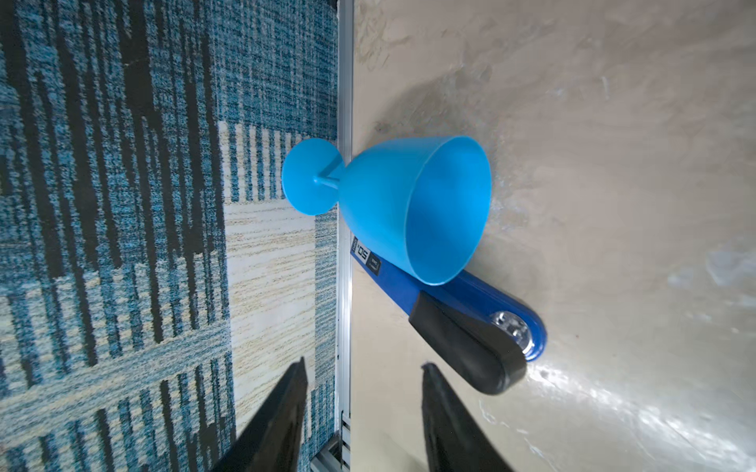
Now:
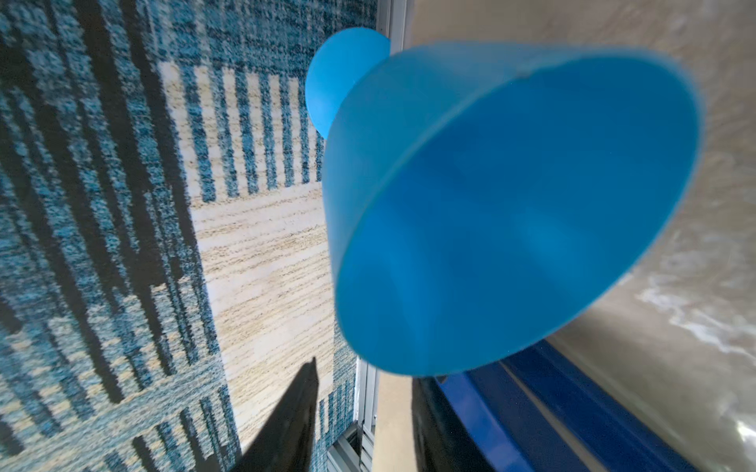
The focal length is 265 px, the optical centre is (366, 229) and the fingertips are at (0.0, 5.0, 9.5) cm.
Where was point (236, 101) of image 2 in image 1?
[255, 143]
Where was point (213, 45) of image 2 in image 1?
[245, 114]
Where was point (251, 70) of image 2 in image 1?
[265, 127]
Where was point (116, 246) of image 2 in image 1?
[180, 222]
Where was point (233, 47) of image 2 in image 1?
[256, 115]
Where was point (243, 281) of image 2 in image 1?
[250, 262]
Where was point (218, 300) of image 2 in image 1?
[233, 274]
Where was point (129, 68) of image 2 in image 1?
[204, 123]
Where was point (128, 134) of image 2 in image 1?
[198, 156]
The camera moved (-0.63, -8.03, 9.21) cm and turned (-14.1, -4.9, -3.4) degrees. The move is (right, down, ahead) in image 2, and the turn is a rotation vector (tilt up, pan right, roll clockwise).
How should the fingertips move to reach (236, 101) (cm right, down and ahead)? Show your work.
Match in image 1: (255, 143)
Lens distortion: small
Corrected for the turn = (255, 143) rotated by (14.1, 4.9, 3.4) degrees = (277, 61)
Disparity in x = 277 - 236 = 41 px
Pixels from centre = 277 - 366 = -89 px
Depth = (focal length * move right - pixels from centre * move ahead) / disparity = (265 * (-0.63) - (-89) * 9.21) / 41 = (-166.95 - (-819.69)) / 41 = 652.74 / 41 = 15.9 cm
Right of the camera ≈ -7.7 cm
Down from the camera ≈ -7.2 cm
Offset = (right, down, depth) - fingertips = (-7.7, -7.2, 15.9) - (0.0, 5.0, 9.5) = (-7.7, -12.2, 6.4) cm
Between the fingers? no
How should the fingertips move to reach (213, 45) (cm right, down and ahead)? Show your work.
Match in image 1: (245, 114)
Lens distortion: small
Corrected for the turn = (245, 114) rotated by (14.1, 4.9, 3.4) degrees = (265, 24)
Disparity in x = 265 - 213 = 52 px
Pixels from centre = 265 - 366 = -101 px
Depth = (focal length * move right - pixels from centre * move ahead) / disparity = (265 * (-0.63) - (-101) * 9.21) / 52 = (-166.95 - (-930.21)) / 52 = 763.26 / 52 = 14.7 cm
Right of the camera ≈ -8.5 cm
Down from the camera ≈ -9.6 cm
Offset = (right, down, depth) - fingertips = (-8.5, -9.6, 14.7) - (0.0, 5.0, 9.5) = (-8.5, -14.6, 5.2) cm
Between the fingers? no
